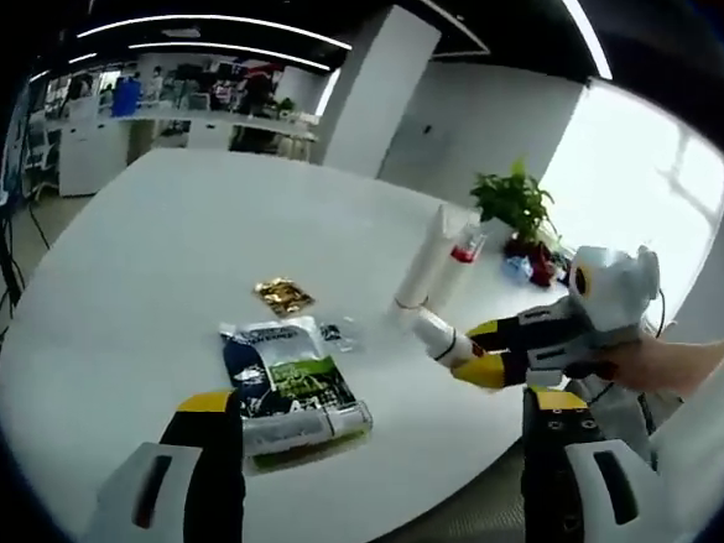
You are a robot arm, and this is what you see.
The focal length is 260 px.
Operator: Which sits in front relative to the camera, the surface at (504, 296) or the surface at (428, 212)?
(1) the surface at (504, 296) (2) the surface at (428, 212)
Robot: (1) the surface at (504, 296)
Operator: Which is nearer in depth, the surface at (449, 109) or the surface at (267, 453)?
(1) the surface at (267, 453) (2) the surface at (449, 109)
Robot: (1) the surface at (267, 453)
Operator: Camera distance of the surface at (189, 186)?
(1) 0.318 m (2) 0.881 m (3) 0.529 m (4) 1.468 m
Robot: (3) 0.529 m
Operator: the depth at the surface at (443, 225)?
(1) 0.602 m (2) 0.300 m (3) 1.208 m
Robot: (2) 0.300 m
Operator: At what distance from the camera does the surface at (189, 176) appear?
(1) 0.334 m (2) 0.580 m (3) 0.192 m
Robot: (2) 0.580 m
